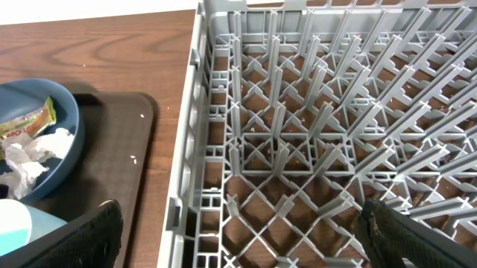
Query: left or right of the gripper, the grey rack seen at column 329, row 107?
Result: Confirmed: right.
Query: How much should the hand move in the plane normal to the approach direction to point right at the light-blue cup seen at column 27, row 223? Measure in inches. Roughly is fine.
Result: Move 8 in to the left and 4 in down.
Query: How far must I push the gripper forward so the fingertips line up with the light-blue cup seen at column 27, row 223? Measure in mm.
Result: About 102 mm, forward only.
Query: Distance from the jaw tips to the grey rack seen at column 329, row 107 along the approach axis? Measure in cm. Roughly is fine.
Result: The grey rack seen at column 329, row 107 is 19 cm ahead.
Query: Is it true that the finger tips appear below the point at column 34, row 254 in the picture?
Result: No.
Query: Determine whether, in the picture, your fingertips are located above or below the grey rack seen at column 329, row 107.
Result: The fingertips appear below the grey rack seen at column 329, row 107 in the picture.
